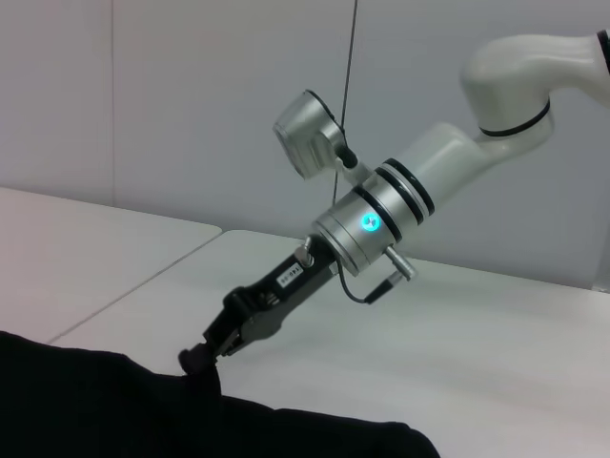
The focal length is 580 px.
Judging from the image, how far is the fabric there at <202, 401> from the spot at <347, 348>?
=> ~17.9 cm
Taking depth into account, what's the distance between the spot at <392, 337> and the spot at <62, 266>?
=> ~40.6 cm
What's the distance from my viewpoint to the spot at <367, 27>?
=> ~81.8 cm
